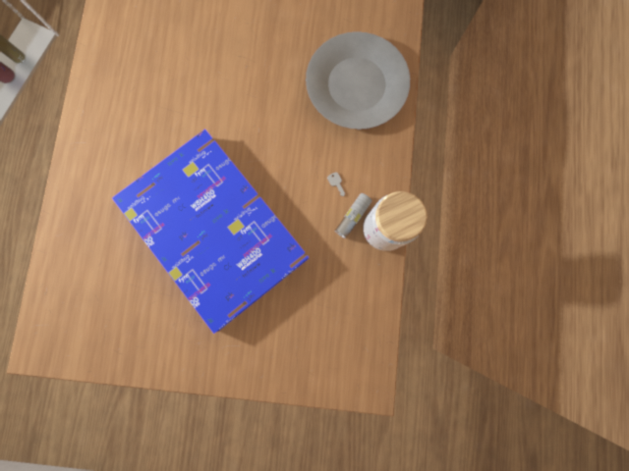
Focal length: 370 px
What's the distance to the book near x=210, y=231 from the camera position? Approximately 534 mm.
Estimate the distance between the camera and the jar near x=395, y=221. Approximately 454 mm.
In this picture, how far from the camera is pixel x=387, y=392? Approximately 531 mm.
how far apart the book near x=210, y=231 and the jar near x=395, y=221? Approximately 262 mm.
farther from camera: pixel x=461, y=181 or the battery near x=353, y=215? Pixel x=461, y=181.
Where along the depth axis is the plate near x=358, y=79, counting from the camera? Approximately 593 mm.
